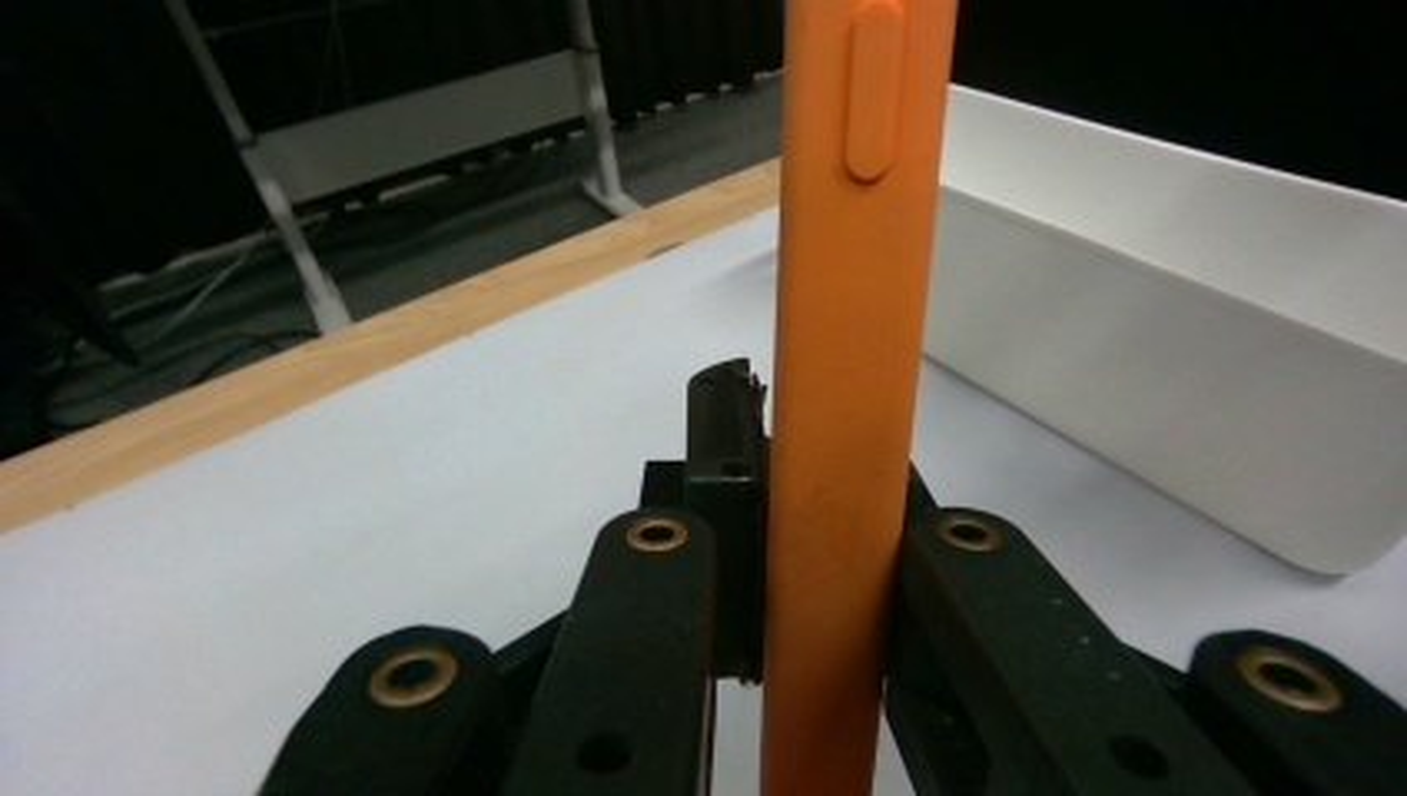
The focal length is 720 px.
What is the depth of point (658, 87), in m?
2.346
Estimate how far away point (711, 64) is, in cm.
242.4
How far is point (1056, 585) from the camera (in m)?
0.066
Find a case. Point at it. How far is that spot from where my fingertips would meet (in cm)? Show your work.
Where the fingertips would meet: at (769, 440), depth ≈ 11.2 cm
Case: at (854, 383), depth ≈ 6.9 cm
Ahead = object depth - fingertip depth = 6.9 - 11.2 = -4.3 cm
Right of the fingertips ≈ 0.4 cm
Down from the fingertips ≈ -0.8 cm
Total distance = sqrt(ahead^2 + right^2 + down^2) = sqrt((-4.3)^2 + 0.4^2 + (-0.8)^2) = 4.4 cm
